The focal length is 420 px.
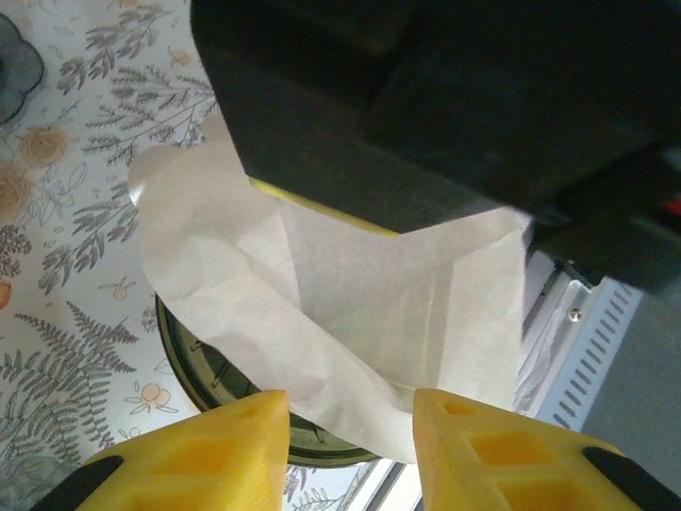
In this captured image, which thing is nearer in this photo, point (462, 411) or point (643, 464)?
point (462, 411)

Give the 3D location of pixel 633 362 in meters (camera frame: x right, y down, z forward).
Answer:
(0.257, 0.094, 0.363)

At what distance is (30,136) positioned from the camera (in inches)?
10.99

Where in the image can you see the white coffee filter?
(350,309)

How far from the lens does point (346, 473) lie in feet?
0.914

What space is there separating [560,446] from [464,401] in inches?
0.79

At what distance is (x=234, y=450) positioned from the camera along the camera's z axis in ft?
0.218

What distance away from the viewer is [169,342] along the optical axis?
0.114 metres

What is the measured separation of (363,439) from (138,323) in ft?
0.681

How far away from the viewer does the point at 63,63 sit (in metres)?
0.297

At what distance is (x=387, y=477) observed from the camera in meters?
0.284

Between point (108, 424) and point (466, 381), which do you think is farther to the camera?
point (108, 424)

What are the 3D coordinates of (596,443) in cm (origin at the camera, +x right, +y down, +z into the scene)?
(4.1, 3.0, 6.6)

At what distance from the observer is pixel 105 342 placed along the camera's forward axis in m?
0.261

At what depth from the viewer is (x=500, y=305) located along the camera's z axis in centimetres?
11.8

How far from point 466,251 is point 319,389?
57 millimetres

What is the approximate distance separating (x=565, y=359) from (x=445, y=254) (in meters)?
0.286

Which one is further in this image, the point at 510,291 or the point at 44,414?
the point at 44,414
